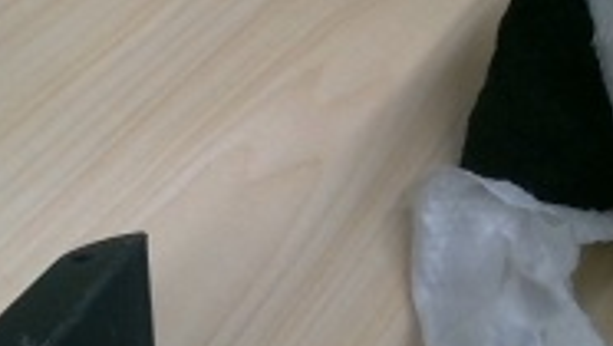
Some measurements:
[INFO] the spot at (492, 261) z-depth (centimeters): 18.1
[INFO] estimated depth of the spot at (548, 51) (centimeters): 17.2
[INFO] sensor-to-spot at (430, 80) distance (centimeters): 24.5
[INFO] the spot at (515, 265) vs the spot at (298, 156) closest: spot at (515, 265)
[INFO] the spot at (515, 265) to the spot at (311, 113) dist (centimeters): 8.9
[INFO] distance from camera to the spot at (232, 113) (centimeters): 23.5
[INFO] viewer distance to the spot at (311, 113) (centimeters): 23.6
